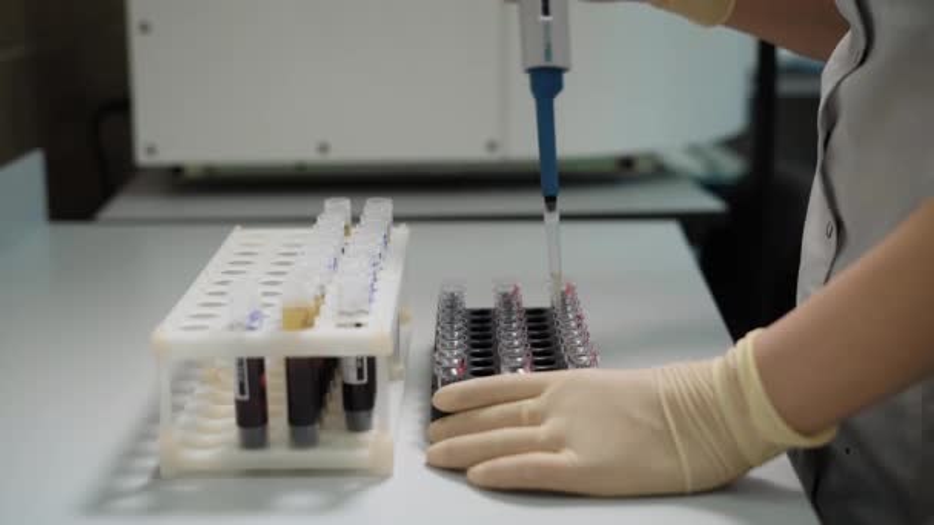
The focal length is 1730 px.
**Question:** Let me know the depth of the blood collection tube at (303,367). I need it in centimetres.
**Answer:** roughly 95.3 centimetres

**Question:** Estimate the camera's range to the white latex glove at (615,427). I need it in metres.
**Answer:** roughly 0.936 metres

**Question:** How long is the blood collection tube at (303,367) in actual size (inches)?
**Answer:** roughly 3.8 inches

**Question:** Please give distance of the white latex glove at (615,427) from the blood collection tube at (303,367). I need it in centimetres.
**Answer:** roughly 17.4 centimetres

